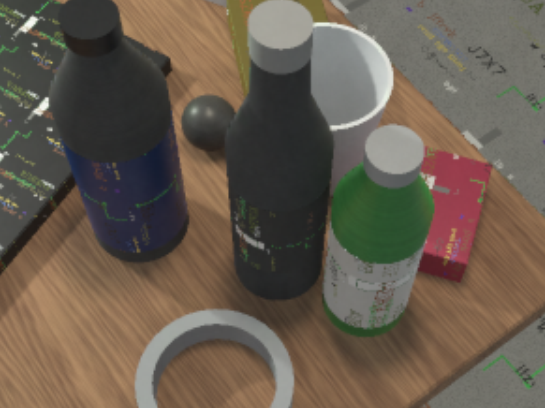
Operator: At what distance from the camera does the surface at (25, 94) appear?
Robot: 0.677 m
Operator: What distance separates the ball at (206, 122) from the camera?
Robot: 0.638 m
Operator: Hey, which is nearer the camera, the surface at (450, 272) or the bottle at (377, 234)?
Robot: the bottle at (377, 234)
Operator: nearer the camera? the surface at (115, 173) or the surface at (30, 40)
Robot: the surface at (115, 173)
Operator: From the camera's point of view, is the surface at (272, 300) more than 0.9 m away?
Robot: no
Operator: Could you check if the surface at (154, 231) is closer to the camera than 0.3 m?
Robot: no
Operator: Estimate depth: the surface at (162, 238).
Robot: 0.605 m
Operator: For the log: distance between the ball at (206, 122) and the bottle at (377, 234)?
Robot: 0.197 m
